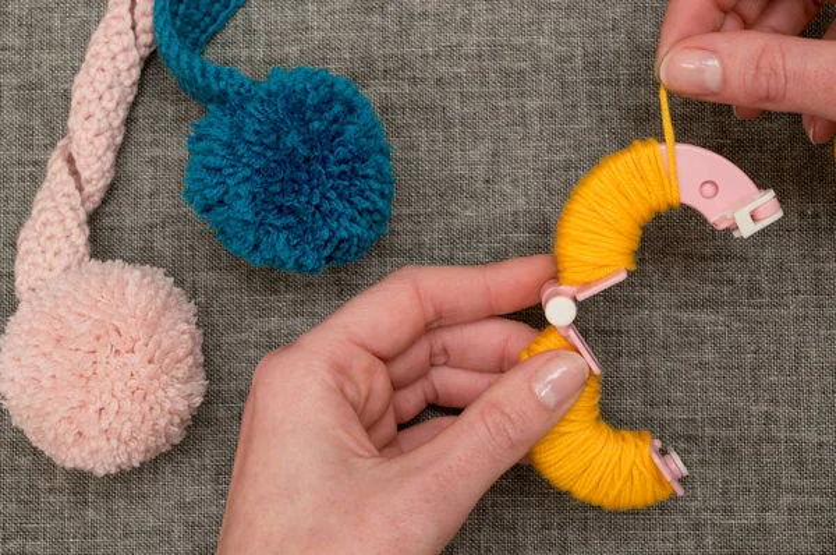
Q1. need width of the blue pom-pom @ <291, 173>
Use mm. Tell me briefly.
A1. About 63 millimeters, judging by the image.

Q2. I want to know how far the blue pom-pom @ <291, 173> is from the camera. Use mm. Tell me briefly.
A2. Around 355 millimeters.

